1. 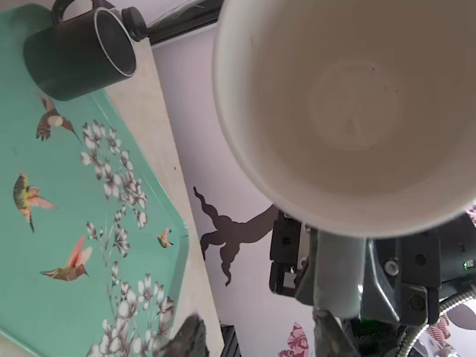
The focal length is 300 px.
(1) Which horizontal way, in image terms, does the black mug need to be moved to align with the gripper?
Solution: right
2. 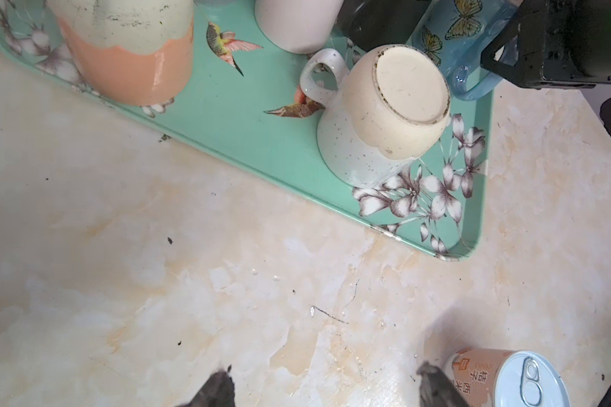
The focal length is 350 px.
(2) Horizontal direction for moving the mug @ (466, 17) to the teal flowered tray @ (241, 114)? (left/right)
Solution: left
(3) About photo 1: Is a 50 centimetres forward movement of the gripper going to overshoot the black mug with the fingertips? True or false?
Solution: True
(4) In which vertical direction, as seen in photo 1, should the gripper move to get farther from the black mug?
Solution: down
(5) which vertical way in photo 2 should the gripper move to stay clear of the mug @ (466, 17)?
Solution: down
